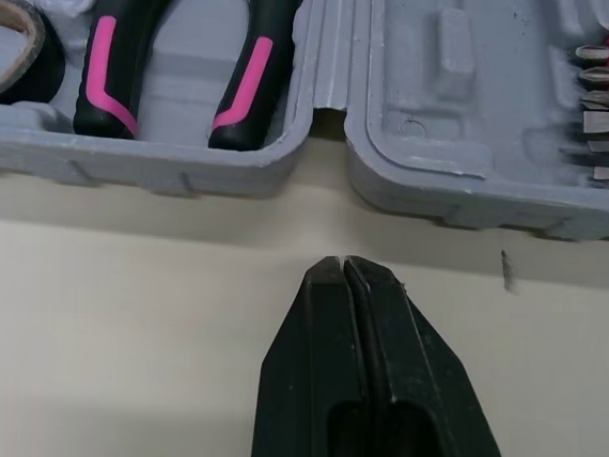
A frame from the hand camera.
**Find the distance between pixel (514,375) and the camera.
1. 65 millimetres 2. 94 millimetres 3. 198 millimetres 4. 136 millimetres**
2. 94 millimetres

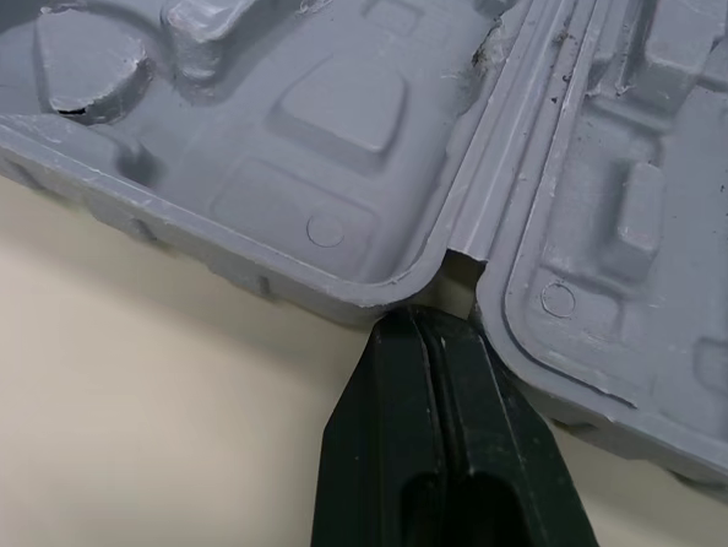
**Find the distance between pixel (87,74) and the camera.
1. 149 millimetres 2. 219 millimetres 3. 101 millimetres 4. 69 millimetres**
3. 101 millimetres

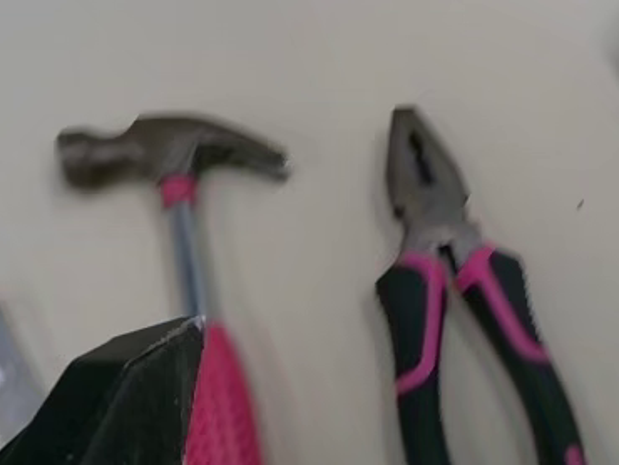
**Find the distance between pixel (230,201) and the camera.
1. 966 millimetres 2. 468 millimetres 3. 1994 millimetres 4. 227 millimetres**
4. 227 millimetres

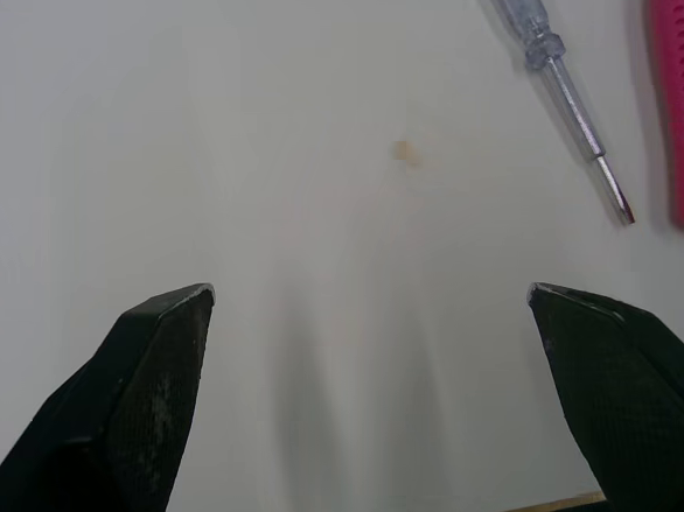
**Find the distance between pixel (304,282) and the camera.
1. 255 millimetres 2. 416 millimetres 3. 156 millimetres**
3. 156 millimetres

